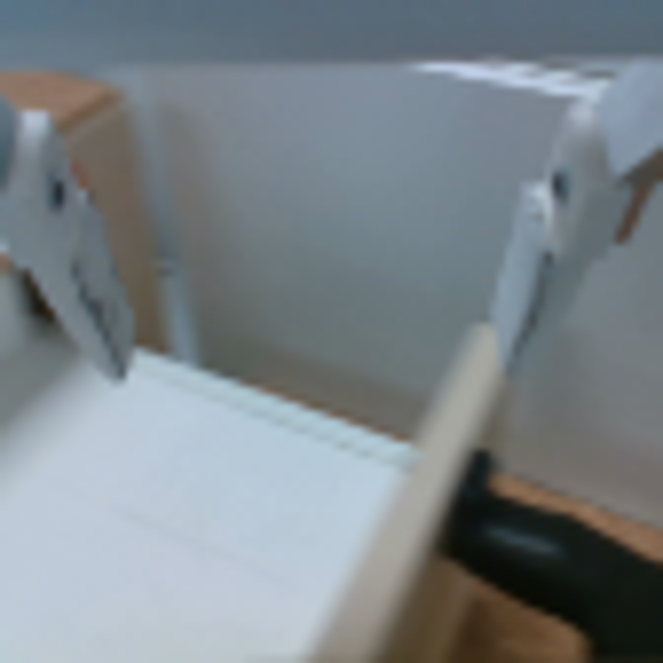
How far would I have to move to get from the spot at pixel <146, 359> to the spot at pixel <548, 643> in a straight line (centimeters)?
24.8
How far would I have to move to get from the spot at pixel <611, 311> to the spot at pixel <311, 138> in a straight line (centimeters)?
17.0
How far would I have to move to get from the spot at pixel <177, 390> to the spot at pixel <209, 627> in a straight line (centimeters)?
13.2
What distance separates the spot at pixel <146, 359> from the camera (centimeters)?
43.0
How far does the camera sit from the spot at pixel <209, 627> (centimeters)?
32.2
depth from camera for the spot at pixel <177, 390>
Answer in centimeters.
41.8
